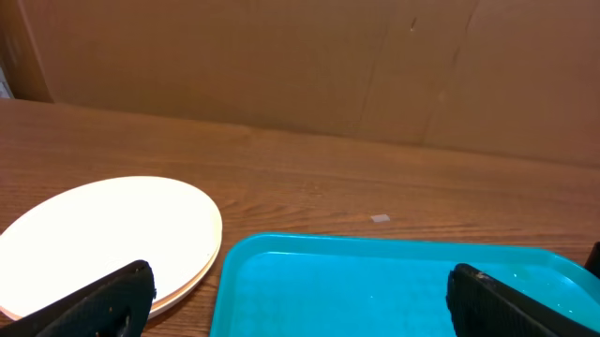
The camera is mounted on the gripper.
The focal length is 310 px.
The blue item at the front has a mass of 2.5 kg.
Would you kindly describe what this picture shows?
The picture shows a brown wooden surface with a round white plate on the left and a blue tray at the front, a plain brown panel behind them, and two dark gripper fingers at the bottom edge.

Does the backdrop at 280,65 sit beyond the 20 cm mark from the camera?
yes

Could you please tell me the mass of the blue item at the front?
The blue item at the front has a mass of 2.5 kg.

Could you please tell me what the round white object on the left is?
It appears to be a white plate.

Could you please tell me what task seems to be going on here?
The gripper seems to be positioned over a table with a plate and a tray, perhaps to move something between them, though no item is being held in view.

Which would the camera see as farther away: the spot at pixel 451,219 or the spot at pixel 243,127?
the spot at pixel 243,127

